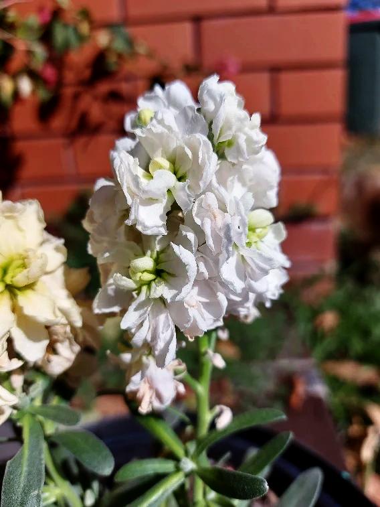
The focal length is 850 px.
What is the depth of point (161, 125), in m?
0.31
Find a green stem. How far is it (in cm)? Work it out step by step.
Pixel: (203, 400)
Opposite edges: (197, 505), (207, 335)
Size in pixels = √((207 - 197)² + (505 - 335)²) = 170 px
Physical size ≈ 7.4 cm
Depth = focal length · physical size / size in pixels = 850 · 7.4 / 170 = 37.0 cm
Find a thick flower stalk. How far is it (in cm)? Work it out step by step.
Pixel: (185, 233)
Opposite edges: (158, 410), (209, 78)
Size in pixels = √((209 - 158)² + (410 - 78)²) = 336 px
Physical size ≈ 12.5 cm
Depth = focal length · physical size / size in pixels = 850 · 12.5 / 336 = 31.6 cm
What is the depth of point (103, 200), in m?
0.32
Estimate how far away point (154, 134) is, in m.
0.31
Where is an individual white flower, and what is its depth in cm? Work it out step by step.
Pixel: (148, 295)
Opposite edges: (154, 249), (158, 363)
Size in pixels = √((158 - 154)² + (363 - 249)²) = 114 px
Physical size ≈ 4.2 cm
Depth = focal length · physical size / size in pixels = 850 · 4.2 / 114 = 31.3 cm
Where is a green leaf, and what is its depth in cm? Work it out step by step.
Pixel: (239, 426)
Opposite edges: (195, 449), (278, 410)
Size in pixels = √((278 - 195)² + (449 - 410)²) = 92 px
Physical size ≈ 4.0 cm
Depth = focal length · physical size / size in pixels = 850 · 4.0 / 92 = 37.0 cm
